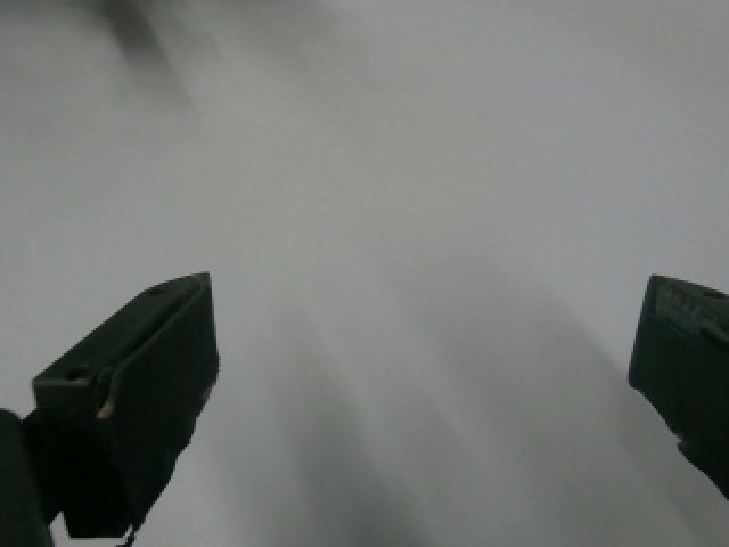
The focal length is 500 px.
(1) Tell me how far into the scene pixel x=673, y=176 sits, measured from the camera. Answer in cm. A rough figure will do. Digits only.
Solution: 20
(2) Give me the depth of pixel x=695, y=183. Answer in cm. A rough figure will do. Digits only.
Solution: 20
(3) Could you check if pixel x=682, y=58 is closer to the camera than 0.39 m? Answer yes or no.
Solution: Yes.
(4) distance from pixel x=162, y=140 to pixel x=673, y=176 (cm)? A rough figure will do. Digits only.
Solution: 23
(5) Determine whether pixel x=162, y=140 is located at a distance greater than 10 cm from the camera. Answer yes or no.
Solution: Yes.
